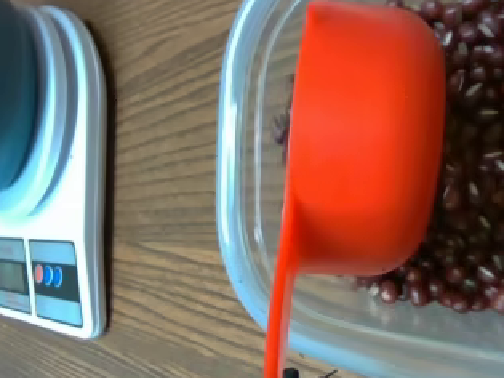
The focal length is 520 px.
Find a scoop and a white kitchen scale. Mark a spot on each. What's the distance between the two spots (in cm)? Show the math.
Scoop: pixel (368, 88), depth ≈ 10.2 cm
White kitchen scale: pixel (45, 213), depth ≈ 34.1 cm
Gap in the image plane ≈ 17.6 cm
Depth gap = 34.1 − 10.2 = 23.9 cm
Distance = √(gap in the image plane² + depth gap²) = √(17.6² + 23.9²) = 29.7 cm
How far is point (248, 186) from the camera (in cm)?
15.6
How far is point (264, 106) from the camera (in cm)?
15.8
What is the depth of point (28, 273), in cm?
36.6
